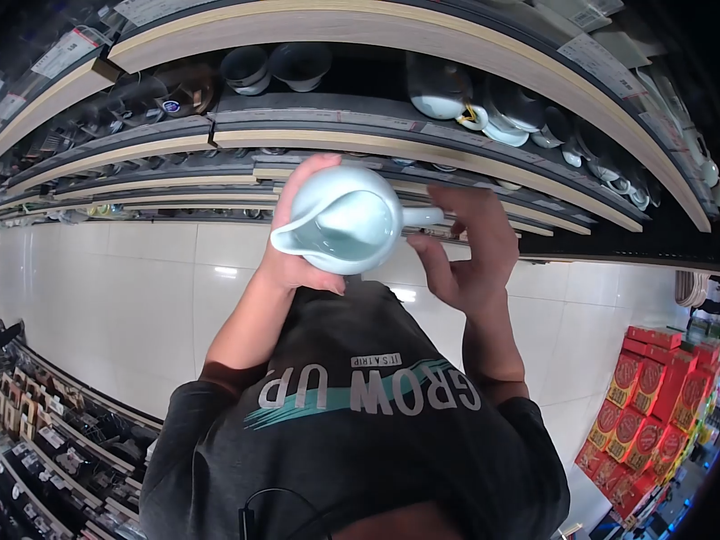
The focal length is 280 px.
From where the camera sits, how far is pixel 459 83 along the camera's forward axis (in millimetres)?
259

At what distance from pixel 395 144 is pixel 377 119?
41 millimetres

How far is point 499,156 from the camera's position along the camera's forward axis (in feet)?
1.138

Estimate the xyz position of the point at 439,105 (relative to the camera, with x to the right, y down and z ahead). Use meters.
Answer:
(0.103, -0.201, 0.287)

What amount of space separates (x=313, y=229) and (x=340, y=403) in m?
0.153

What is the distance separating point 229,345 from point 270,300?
0.312ft

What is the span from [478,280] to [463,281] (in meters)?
0.015

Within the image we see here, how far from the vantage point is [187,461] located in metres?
0.150

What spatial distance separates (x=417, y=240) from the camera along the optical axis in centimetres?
20.2

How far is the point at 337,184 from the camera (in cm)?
17.1

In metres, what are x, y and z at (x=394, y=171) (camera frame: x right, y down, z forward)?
(0.072, -0.196, 0.529)

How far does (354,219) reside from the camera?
0.777ft

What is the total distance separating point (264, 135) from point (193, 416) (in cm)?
35.6

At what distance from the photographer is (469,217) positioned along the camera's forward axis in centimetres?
18.9

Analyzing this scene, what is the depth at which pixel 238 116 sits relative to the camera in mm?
316

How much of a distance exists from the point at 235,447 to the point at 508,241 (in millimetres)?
269

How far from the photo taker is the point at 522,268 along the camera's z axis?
1428 millimetres

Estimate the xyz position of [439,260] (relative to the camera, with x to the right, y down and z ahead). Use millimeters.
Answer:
(63, -8, 213)
